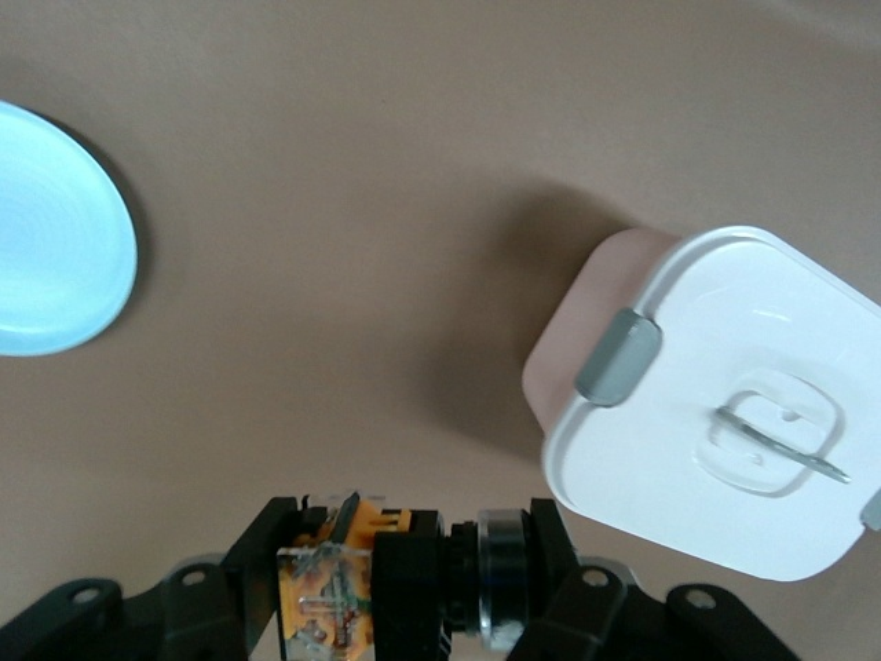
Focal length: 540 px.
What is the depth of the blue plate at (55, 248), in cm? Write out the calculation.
Actual size: about 16.1 cm
Opposite edges: (68, 135), (68, 349)
Apparent size = 349 - 135 = 214 px
Distance = focal length * actual size / apparent size = 540 * 16.1 / 214 = 40.6 cm
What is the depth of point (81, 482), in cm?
47.8
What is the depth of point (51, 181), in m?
0.384
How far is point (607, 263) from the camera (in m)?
0.432
